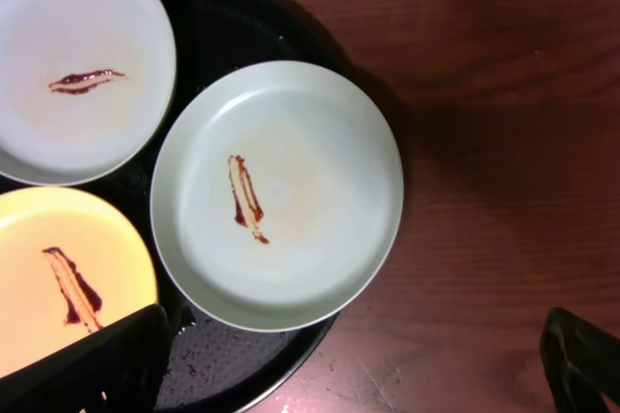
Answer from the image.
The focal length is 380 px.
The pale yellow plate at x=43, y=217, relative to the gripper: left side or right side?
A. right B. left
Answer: B. left
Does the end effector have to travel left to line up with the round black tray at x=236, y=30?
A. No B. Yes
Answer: B. Yes
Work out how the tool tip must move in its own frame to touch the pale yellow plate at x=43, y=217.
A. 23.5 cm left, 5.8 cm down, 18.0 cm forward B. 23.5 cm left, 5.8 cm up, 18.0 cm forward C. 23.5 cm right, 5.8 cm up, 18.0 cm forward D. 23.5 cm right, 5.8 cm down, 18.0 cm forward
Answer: A. 23.5 cm left, 5.8 cm down, 18.0 cm forward
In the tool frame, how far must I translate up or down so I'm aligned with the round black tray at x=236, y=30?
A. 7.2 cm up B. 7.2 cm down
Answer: A. 7.2 cm up
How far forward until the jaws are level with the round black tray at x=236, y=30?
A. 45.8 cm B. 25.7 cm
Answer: B. 25.7 cm
